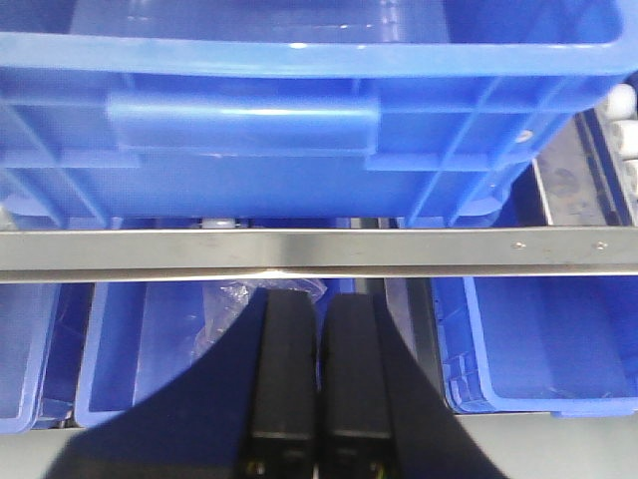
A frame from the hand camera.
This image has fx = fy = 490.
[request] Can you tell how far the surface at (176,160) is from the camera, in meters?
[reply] 0.232 meters.
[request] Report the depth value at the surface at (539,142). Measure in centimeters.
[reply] 23.7 centimeters.
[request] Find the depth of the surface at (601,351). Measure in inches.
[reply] 34.2 inches.
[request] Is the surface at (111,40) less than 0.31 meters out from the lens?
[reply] Yes.
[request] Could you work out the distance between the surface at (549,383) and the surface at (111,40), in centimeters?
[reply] 91.2 centimeters.
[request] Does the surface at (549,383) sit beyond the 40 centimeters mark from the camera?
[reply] Yes.
